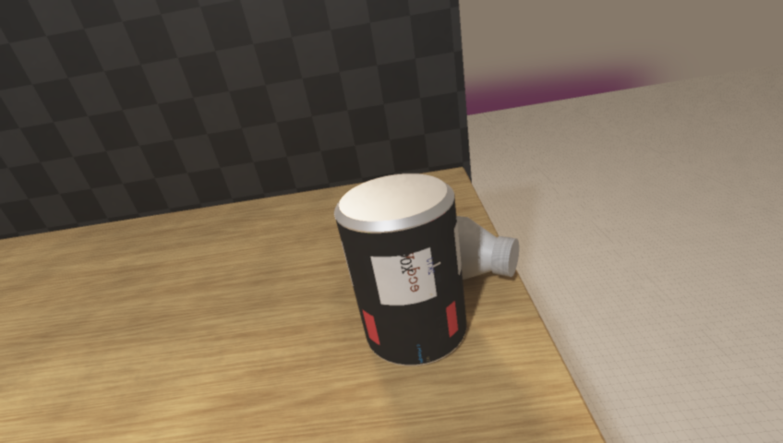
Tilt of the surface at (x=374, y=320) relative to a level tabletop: 90 degrees
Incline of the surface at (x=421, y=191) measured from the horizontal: 0 degrees
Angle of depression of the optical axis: 27 degrees
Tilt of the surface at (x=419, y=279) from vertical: 0 degrees
